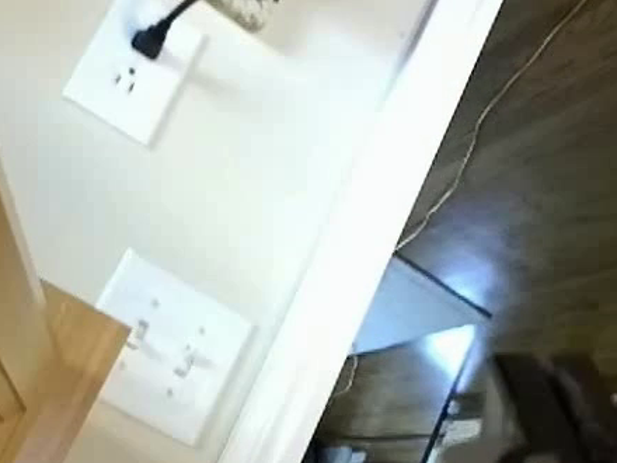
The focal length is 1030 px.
nearest pick (the surface at column 463, row 232, the surface at column 355, row 188):
The surface at column 355, row 188
viewer distance to the surface at column 9, row 14:
871 millimeters
the surface at column 215, row 212 depth from viewpoint:
918 millimeters
